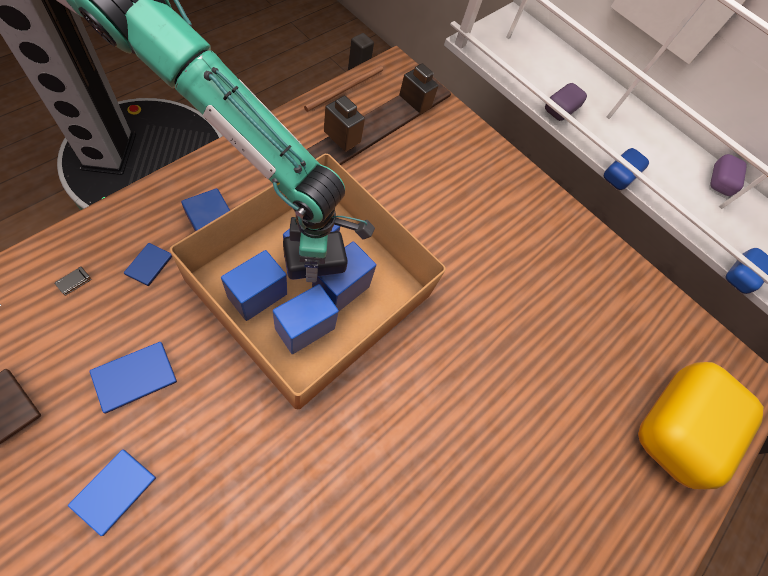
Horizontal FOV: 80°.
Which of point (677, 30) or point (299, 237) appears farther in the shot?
point (677, 30)

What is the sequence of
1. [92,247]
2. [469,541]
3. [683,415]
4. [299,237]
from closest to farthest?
[299,237]
[469,541]
[683,415]
[92,247]

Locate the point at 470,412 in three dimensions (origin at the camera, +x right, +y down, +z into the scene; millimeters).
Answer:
(192, 276, 1022)

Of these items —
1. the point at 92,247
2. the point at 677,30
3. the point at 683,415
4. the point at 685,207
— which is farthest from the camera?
the point at 685,207

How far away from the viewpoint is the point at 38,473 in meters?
0.839

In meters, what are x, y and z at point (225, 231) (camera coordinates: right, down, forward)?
(-0.349, -0.124, 1.015)

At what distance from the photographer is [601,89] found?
5.100 ft

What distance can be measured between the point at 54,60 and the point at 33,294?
26.94 inches

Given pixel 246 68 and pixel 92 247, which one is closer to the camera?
pixel 92 247

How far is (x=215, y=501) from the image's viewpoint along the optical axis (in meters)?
0.867

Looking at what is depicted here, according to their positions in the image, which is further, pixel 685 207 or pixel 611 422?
pixel 685 207

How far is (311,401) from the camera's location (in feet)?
3.197

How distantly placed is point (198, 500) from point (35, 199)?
1.604 metres

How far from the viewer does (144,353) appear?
37.25 inches

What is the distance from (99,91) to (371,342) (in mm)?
1217

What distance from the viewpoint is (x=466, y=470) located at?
0.968 metres

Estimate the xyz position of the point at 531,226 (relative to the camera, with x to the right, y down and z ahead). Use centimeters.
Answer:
(40.8, -17.0, 127.4)

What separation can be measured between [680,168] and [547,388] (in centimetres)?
90.7

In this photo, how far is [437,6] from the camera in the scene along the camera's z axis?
2.195 metres

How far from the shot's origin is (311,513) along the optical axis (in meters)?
0.886

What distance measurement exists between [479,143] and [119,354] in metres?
1.092

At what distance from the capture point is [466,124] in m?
1.398

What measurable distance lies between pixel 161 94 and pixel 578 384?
216.3 cm
